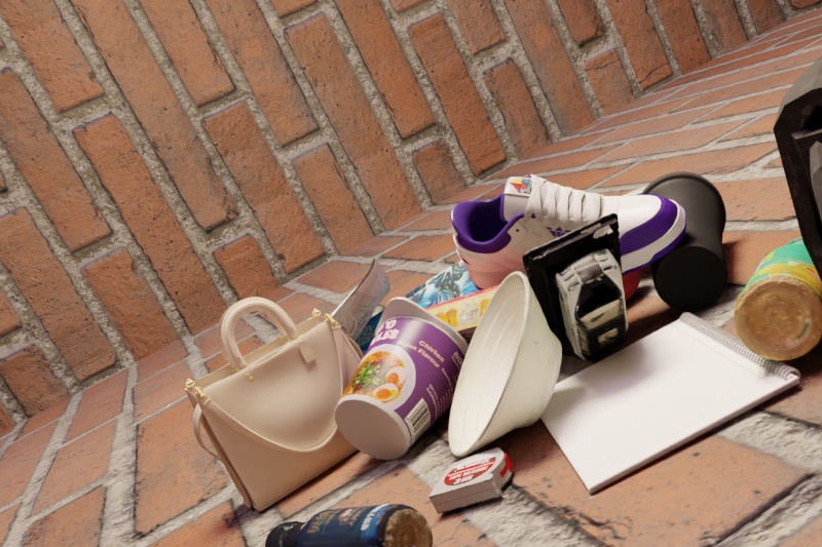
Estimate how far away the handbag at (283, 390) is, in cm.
100.2
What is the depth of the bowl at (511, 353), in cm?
85.9
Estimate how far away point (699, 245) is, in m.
0.97
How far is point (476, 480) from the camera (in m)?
0.77
